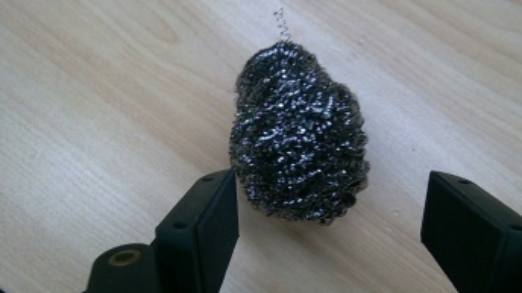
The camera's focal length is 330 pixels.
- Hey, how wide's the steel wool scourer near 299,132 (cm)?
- Probably around 4.8 cm.
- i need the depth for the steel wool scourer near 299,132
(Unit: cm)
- Roughly 10.7 cm.
